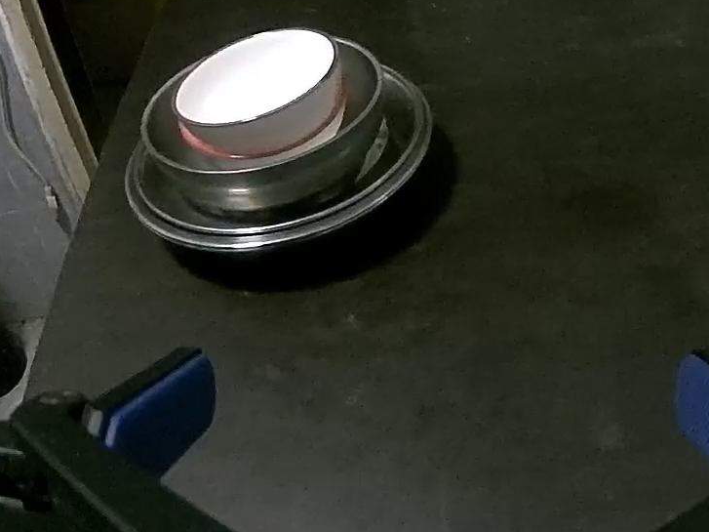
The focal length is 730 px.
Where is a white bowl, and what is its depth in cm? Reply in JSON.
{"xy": [270, 90], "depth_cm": 34.5}
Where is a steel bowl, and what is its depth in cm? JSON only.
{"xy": [211, 183], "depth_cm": 32.9}
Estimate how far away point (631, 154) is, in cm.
40.0
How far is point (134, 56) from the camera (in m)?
1.930
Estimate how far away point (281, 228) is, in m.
0.324
